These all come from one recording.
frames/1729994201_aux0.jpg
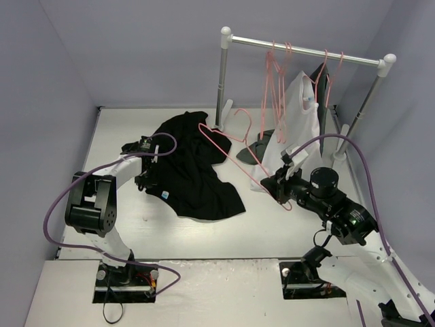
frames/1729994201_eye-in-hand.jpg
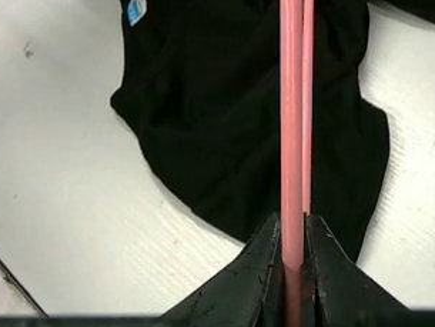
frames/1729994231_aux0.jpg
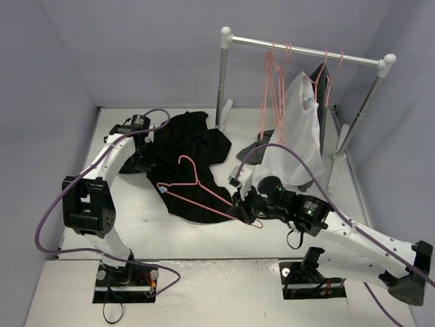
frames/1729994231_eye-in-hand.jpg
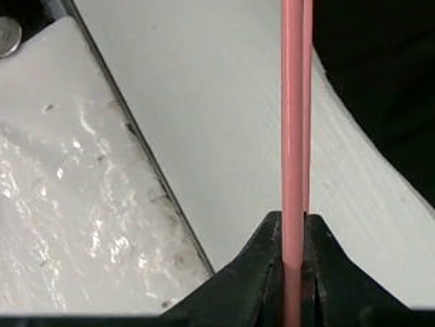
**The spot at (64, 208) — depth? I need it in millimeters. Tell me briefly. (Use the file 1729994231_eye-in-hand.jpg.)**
393 millimetres or so.

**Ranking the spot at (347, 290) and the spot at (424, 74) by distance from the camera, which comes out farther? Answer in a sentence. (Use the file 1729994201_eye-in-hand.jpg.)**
The spot at (424, 74) lies farther out.

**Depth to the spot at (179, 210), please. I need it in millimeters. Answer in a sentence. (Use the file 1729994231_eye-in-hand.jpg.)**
The spot at (179, 210) sits about 374 millimetres away.

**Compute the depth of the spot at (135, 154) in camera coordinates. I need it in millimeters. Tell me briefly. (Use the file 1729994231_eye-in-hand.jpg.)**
381 millimetres.

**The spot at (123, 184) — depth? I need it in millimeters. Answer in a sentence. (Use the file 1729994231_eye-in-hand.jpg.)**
That's 381 millimetres.

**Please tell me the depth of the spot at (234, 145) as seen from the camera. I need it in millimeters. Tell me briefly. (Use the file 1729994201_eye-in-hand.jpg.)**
454 millimetres or so.

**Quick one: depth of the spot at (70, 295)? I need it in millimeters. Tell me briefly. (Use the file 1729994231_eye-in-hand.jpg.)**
About 384 millimetres from the camera.

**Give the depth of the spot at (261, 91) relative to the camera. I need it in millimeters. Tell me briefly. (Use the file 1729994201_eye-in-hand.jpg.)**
Looks like 463 millimetres.

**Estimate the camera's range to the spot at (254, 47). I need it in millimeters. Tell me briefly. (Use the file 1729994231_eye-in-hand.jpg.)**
Roughly 364 millimetres from the viewpoint.

